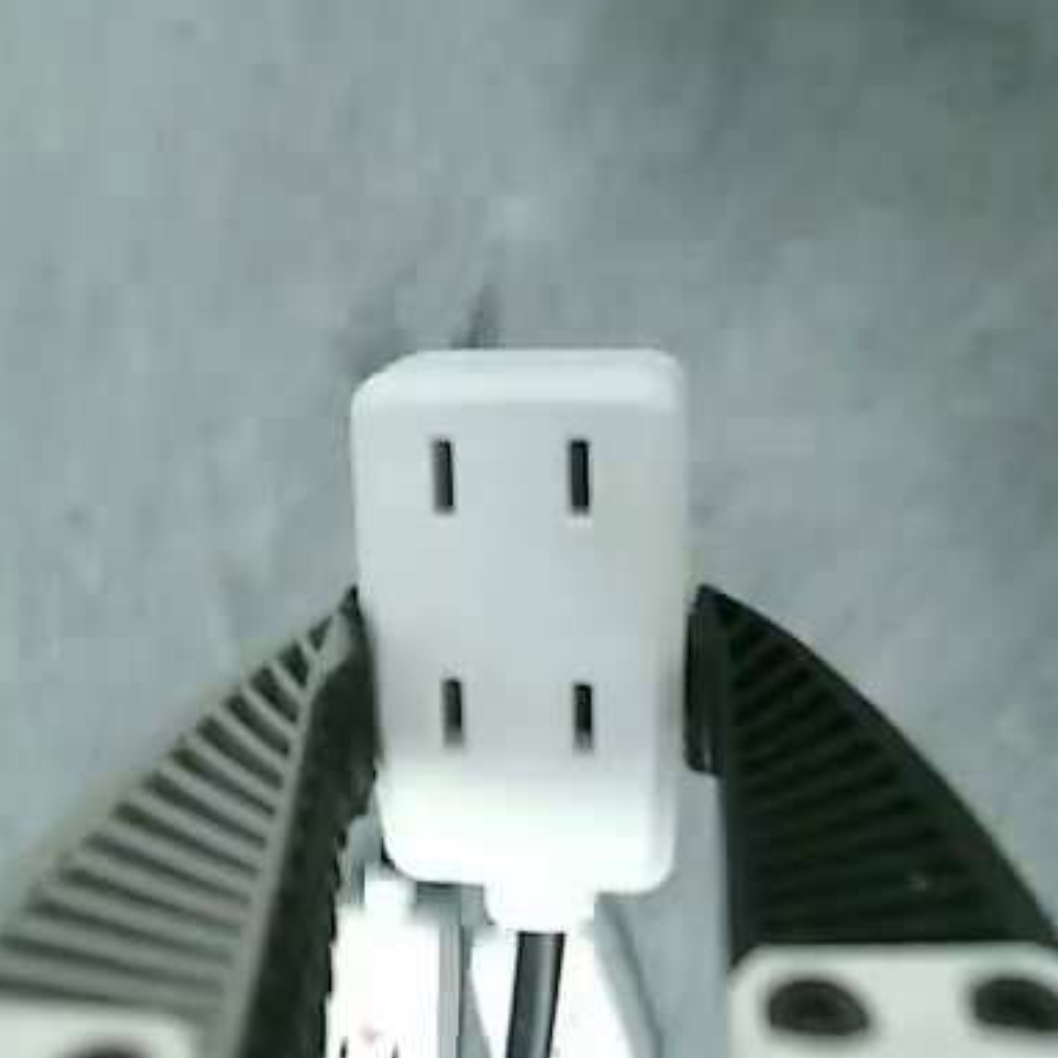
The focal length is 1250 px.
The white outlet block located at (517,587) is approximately 0.03 meters in width.
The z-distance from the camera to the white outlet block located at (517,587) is 0.12 meters.
